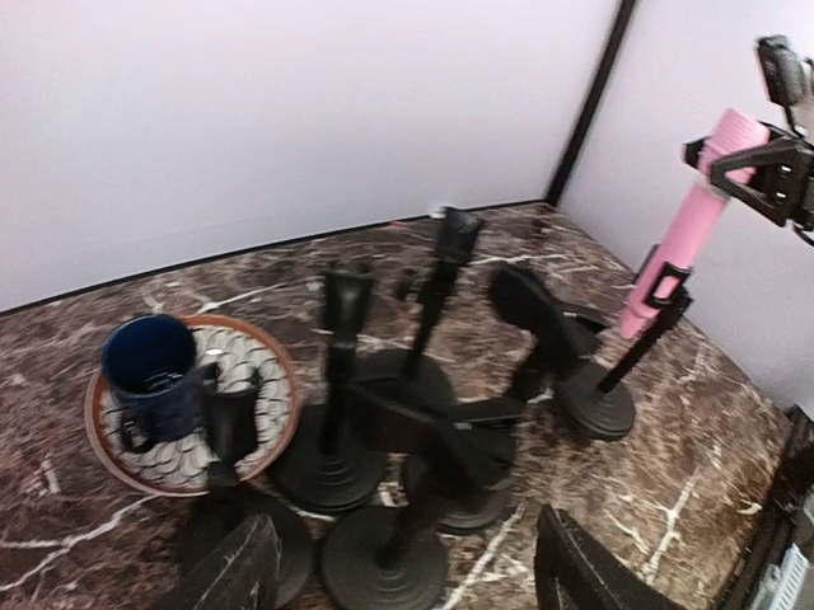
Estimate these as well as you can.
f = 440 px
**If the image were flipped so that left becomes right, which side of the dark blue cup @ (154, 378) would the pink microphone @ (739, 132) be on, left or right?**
Left.

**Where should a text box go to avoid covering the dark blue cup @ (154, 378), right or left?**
Right.

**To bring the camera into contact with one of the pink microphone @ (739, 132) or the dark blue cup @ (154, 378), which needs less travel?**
The pink microphone.

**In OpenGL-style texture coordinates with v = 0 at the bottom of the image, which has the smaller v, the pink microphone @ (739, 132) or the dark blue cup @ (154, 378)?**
The dark blue cup.

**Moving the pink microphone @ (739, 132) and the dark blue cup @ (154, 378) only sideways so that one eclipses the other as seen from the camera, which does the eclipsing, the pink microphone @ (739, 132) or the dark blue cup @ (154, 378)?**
The pink microphone.

